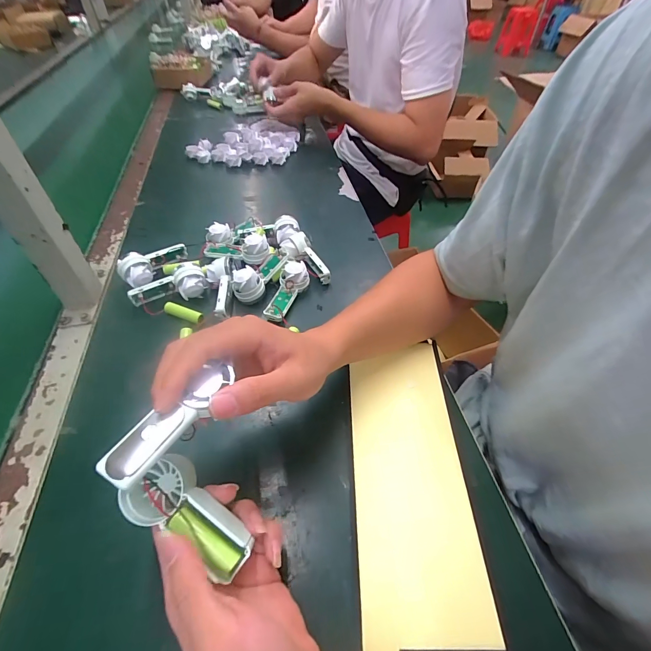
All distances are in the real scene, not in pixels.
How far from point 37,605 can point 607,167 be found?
0.477m

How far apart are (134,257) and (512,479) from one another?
50.4 cm

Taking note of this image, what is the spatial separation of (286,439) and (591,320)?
0.269 meters

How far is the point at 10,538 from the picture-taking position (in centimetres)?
28.2

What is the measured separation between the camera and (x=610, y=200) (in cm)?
21.5

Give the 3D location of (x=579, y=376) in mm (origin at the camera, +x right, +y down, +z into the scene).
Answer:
(183, 37, 253)

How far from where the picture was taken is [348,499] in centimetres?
31.3

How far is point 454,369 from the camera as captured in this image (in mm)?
552

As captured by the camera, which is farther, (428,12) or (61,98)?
(61,98)

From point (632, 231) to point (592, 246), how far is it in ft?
0.076

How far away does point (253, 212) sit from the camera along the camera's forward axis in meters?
0.610

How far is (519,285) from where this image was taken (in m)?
0.320

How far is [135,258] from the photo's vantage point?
0.452 meters

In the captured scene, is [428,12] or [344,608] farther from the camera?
[428,12]

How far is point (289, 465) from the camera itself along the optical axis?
1.081 feet

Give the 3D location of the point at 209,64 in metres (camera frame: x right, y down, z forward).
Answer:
(-0.347, -0.784, 1.054)

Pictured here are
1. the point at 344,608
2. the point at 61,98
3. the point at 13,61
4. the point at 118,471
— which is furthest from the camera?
the point at 61,98

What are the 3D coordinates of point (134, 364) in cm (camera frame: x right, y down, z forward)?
(-21.5, 4.4, 39.5)

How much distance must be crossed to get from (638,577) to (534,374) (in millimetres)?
148

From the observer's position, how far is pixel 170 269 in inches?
19.11

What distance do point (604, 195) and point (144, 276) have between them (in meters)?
0.467

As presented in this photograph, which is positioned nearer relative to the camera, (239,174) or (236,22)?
(239,174)

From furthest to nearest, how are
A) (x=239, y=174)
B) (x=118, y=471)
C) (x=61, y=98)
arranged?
(x=61, y=98), (x=239, y=174), (x=118, y=471)
